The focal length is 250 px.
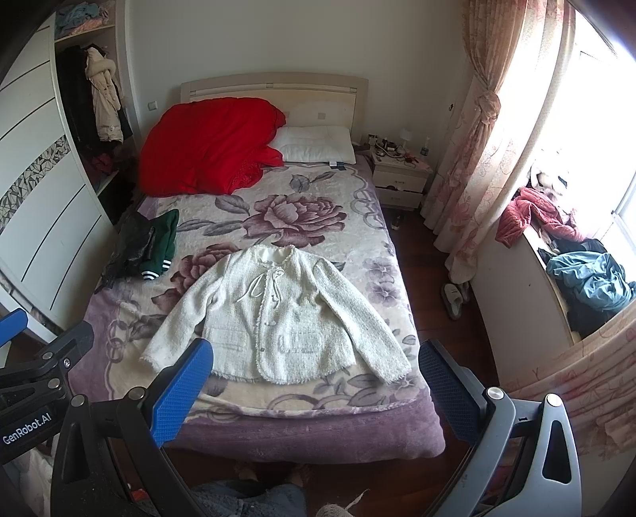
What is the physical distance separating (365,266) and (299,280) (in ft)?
0.944

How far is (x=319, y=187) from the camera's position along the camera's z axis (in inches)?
52.04

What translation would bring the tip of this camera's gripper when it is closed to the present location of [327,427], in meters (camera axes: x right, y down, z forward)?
(0.023, 0.429, 0.480)

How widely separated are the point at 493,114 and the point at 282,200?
4.264ft

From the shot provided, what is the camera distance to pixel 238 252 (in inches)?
37.53

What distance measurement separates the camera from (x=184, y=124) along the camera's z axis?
1141 millimetres

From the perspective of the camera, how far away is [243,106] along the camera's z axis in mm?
1224

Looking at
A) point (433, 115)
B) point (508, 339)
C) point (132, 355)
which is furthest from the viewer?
point (433, 115)

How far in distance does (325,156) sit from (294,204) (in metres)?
0.506

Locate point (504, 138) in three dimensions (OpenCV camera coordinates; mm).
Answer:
(1049, -740, 923)

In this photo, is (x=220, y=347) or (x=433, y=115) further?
(x=433, y=115)

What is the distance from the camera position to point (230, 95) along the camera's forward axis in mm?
1334

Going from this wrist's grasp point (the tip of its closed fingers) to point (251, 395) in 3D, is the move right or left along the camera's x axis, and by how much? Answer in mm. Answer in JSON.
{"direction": "left", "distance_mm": 209}

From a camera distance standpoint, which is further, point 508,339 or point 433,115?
point 433,115

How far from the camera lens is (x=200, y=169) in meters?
1.137

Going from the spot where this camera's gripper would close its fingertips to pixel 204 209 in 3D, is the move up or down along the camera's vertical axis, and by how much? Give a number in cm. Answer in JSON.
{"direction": "up", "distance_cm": 35.0}

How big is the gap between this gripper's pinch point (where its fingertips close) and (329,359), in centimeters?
65.5

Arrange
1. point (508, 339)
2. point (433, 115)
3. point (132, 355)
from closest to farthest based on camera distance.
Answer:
point (132, 355) → point (508, 339) → point (433, 115)

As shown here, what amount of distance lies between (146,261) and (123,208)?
137.4 cm

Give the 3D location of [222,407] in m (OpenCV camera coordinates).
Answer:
(-0.289, 0.412, 0.598)

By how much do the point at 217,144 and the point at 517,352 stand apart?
2.054 m

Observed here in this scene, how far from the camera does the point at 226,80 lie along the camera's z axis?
1259 mm

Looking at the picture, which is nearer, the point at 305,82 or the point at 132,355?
the point at 132,355

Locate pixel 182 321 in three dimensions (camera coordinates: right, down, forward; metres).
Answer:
(-0.475, 0.180, 0.738)

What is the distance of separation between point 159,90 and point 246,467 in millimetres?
2568

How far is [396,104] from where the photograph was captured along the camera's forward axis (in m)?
1.499

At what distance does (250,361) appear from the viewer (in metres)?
0.706
